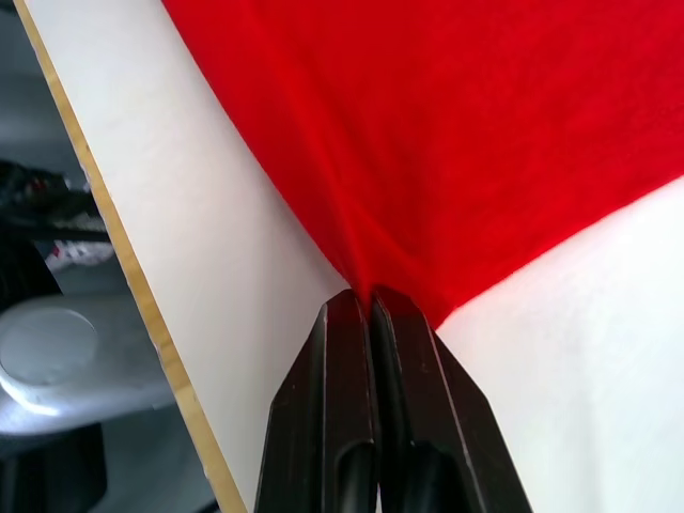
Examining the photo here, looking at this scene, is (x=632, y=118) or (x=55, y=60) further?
(x=55, y=60)

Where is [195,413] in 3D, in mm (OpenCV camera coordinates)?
(-44, 47, 123)

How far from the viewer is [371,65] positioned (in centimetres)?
14.0

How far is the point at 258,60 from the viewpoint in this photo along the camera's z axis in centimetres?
14.5

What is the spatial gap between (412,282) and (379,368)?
4.4 centimetres

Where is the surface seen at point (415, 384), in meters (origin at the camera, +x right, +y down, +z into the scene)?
(0.011, 0.019, 0.062)

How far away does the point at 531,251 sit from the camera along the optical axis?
11.7 centimetres

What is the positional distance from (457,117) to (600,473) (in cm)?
10.7

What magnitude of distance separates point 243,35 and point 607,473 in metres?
0.174

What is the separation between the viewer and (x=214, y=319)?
13.5 centimetres

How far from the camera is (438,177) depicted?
0.124 meters

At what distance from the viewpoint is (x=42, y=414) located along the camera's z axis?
266 millimetres

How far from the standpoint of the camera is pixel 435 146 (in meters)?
0.128

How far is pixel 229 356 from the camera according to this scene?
13.1 cm

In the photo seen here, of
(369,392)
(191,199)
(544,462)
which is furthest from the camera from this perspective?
(191,199)

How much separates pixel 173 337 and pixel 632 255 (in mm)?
139

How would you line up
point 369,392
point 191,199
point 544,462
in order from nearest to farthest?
point 369,392, point 544,462, point 191,199

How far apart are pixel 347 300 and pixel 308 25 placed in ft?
0.370

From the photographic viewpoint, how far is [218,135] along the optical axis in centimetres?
15.5

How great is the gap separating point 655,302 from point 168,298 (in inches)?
5.68

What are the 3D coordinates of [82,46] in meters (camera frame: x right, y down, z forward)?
(-0.112, -0.089, 0.178)

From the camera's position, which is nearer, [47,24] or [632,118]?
[632,118]
